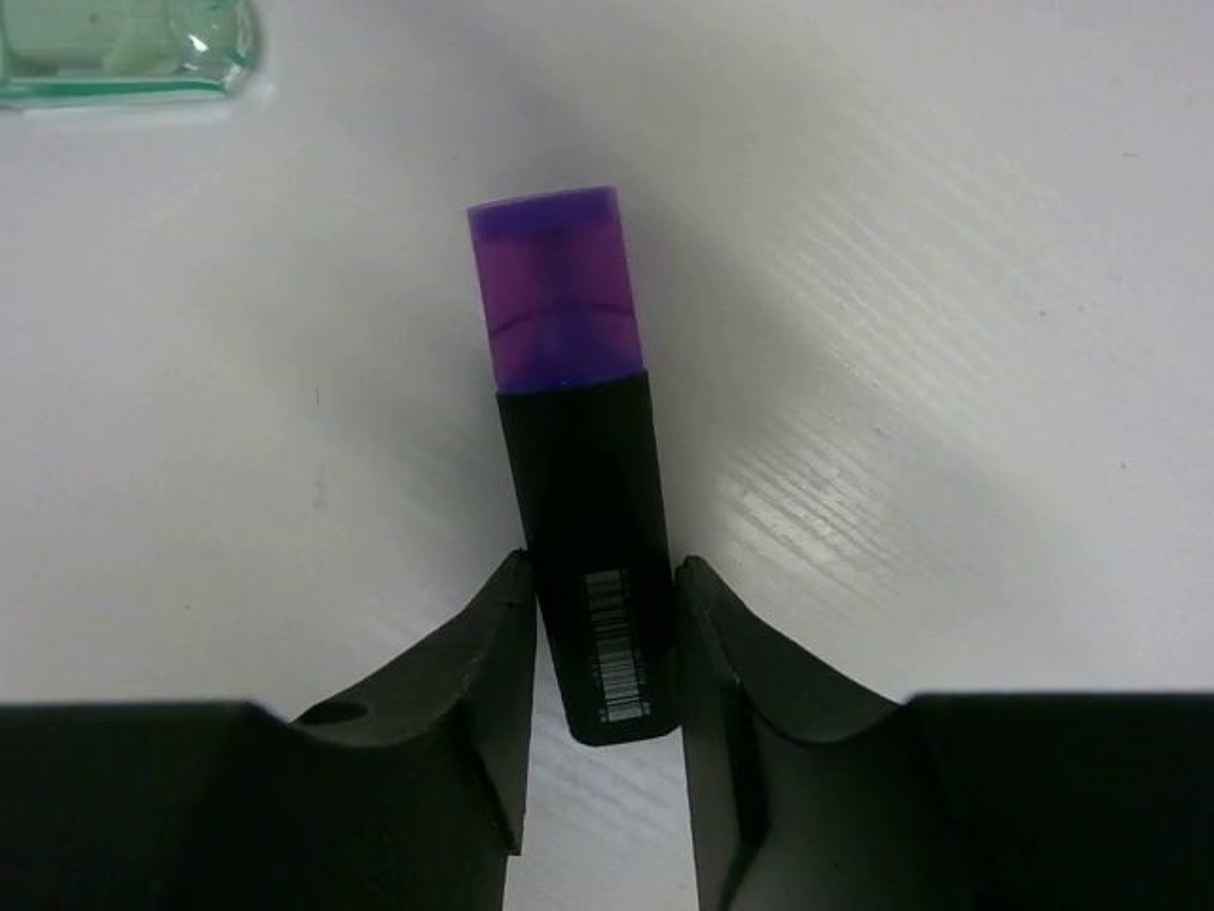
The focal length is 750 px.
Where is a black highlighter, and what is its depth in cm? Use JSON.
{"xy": [564, 363], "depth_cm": 12.5}
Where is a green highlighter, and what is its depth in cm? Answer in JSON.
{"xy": [120, 46], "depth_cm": 12.0}
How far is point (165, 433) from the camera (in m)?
0.141
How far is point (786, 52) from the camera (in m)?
0.127
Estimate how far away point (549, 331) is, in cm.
12.3
